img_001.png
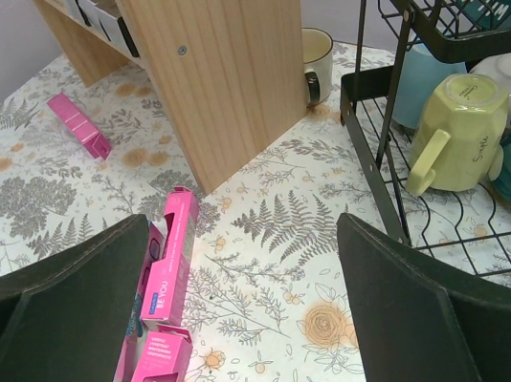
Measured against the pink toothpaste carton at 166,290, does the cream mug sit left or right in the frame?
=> right
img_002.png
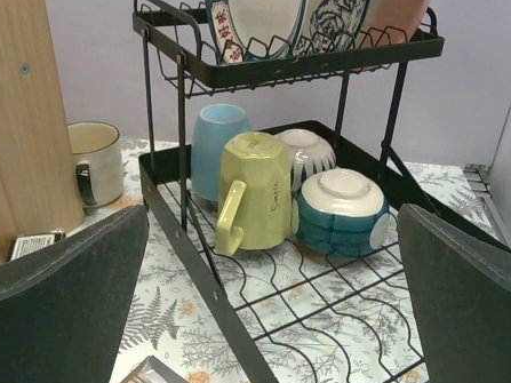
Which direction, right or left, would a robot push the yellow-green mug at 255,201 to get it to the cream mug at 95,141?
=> left
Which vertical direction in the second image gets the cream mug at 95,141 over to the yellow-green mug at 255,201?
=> down
